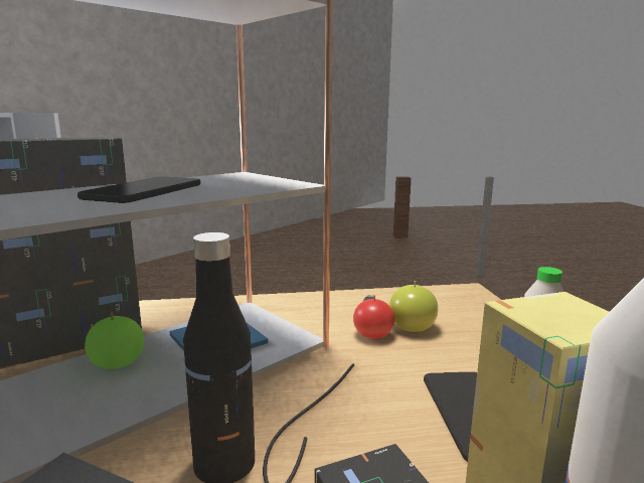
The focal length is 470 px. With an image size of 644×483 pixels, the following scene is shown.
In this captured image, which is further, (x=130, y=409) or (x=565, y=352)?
(x=130, y=409)

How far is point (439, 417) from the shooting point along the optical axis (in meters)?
0.534

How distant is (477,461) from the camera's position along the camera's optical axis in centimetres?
33.3

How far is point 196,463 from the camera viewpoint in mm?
438

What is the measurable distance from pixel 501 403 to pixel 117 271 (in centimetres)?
56.6

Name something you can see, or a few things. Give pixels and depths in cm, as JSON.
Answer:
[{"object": "phone", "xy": [138, 189], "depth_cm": 53.8}, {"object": "bottle", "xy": [218, 369], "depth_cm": 40.3}]

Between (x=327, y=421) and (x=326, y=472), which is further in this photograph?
(x=327, y=421)

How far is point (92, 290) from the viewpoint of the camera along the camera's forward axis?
0.668m

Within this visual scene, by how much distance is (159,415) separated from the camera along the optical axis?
0.524 m

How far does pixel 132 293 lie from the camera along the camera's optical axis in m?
0.701

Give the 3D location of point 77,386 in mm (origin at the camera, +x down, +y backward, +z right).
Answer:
(178, -573, -299)

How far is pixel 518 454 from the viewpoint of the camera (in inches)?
11.41

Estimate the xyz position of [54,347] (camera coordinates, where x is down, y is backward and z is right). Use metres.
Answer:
(0.149, -0.658, -0.376)

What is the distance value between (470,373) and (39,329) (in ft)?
1.916

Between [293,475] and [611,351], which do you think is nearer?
[611,351]

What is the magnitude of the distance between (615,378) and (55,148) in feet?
2.117

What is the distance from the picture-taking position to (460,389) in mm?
572

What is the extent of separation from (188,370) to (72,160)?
1.209 ft
